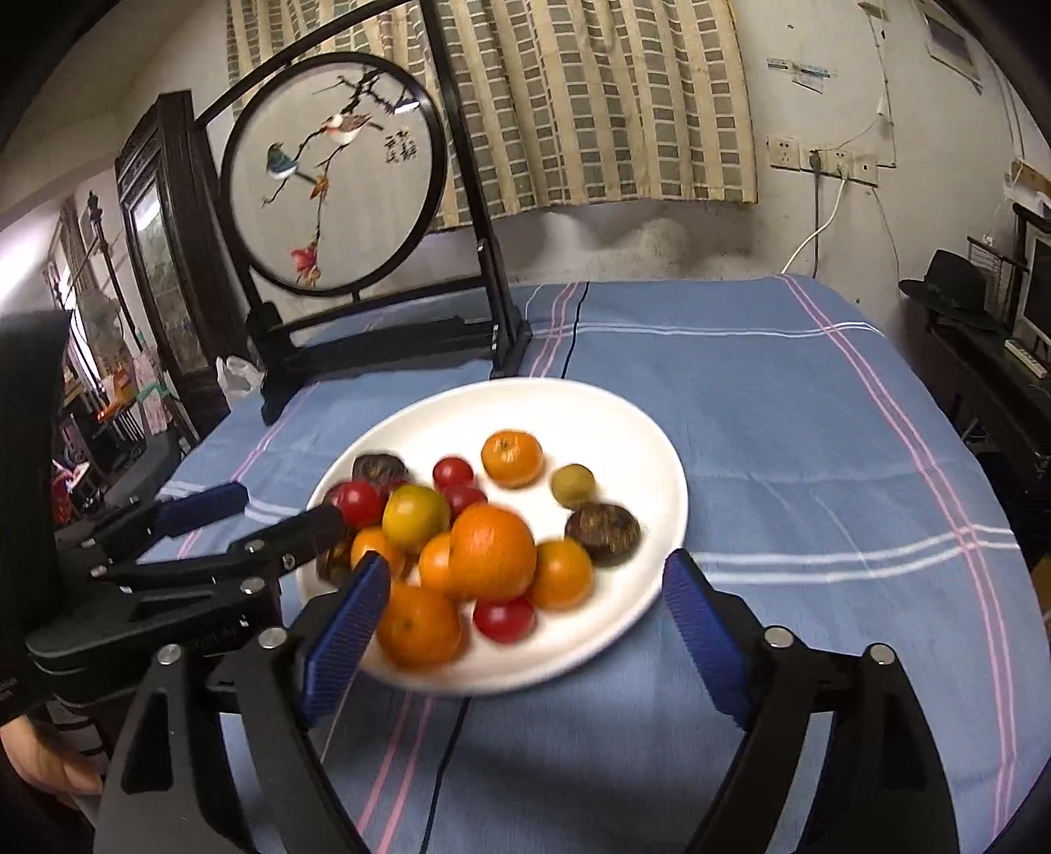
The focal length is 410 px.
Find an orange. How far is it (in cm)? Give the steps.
Pixel: (512, 454)
Edges: (481, 459), (543, 459)
Size in pixels = 543 - 481 = 62 px
Actual size ≈ 4.2 cm
Distance from the camera = focal length * actual size / size in pixels = 410 * 4.2 / 62 = 27.8 cm
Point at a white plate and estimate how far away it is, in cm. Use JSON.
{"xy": [585, 425], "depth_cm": 30.3}
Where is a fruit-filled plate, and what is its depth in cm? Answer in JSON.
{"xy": [483, 612], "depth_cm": 18.4}
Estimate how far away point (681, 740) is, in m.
0.139
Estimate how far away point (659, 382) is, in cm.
36.1
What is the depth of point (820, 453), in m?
0.248
